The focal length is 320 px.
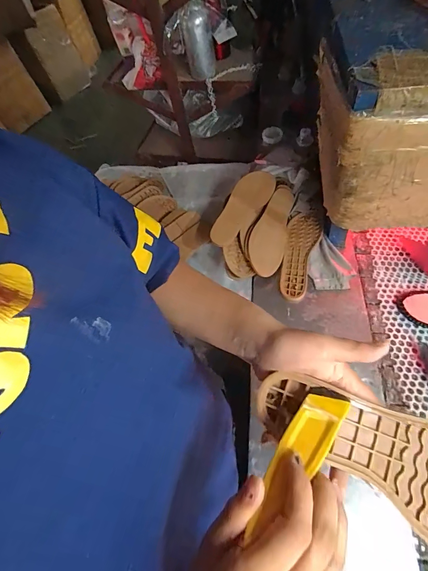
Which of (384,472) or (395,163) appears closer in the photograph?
(384,472)

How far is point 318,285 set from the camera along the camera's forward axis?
2.297ft

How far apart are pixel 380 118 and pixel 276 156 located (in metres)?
0.462

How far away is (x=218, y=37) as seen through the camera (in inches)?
30.09

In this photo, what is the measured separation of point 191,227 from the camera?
32.24 inches

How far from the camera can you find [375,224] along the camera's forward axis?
60.6cm

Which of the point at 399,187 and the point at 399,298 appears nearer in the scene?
the point at 399,187

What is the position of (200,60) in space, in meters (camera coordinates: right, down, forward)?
(-0.037, -0.690, 0.839)

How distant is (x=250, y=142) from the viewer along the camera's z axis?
1.165 meters

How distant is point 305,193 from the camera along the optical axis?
79.9cm

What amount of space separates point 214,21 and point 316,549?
1.004m

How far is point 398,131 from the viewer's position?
0.435 meters

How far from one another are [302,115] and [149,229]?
921 mm

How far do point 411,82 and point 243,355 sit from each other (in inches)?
17.51

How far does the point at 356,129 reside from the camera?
1.464ft

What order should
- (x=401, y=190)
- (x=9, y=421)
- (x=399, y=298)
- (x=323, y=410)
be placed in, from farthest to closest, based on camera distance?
1. (x=399, y=298)
2. (x=401, y=190)
3. (x=323, y=410)
4. (x=9, y=421)

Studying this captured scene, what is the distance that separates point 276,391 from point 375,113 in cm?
41.6

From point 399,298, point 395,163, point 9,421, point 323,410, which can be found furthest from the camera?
point 399,298

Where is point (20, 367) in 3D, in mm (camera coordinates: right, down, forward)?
(-99, 37, 184)

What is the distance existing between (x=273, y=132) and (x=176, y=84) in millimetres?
337

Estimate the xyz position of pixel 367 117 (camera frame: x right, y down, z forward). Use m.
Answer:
(0.238, -0.264, 0.426)

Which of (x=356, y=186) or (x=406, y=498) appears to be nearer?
(x=406, y=498)

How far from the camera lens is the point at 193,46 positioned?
80.8 centimetres
